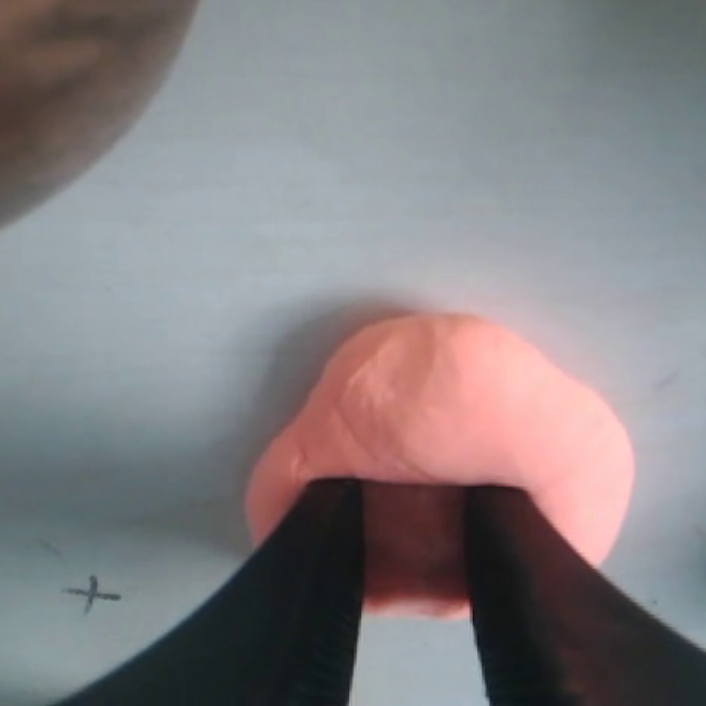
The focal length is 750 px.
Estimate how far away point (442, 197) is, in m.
0.110
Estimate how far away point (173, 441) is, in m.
0.128
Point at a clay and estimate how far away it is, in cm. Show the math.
Pixel: (433, 404)
Endpoints: (368, 609), (535, 348)
Size in pixels = √((535 - 368)² + (609 - 348)²) = 310 px
Real size ≈ 4.9 cm
Distance from the camera = focal length × real size / size in pixels = 750 × 4.9 / 310 = 11.9 cm
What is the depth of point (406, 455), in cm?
10.9
